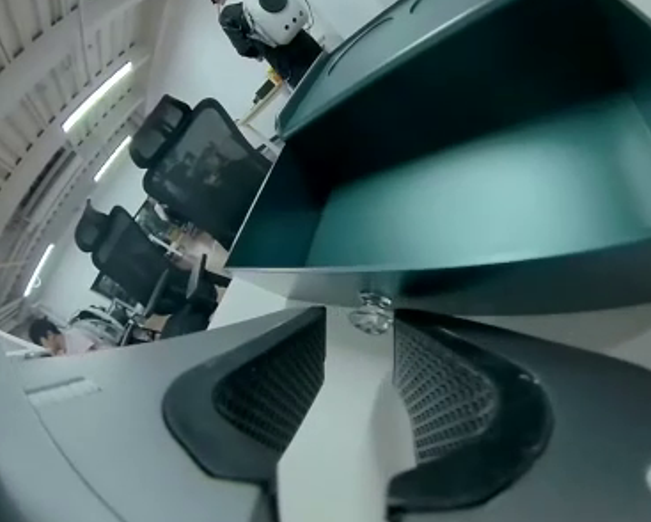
- the spot at pixel <559, 212> distance from lens: 86 millimetres
- the spot at pixel <433, 162> distance from lens: 153 millimetres
- the spot at pixel <164, 66> / the spot at pixel <470, 66> distance: 5092 millimetres
- camera range to the spot at pixel <392, 206>: 171 millimetres
